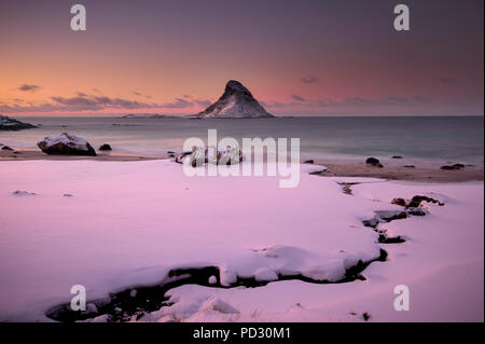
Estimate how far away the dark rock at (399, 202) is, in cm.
642.0
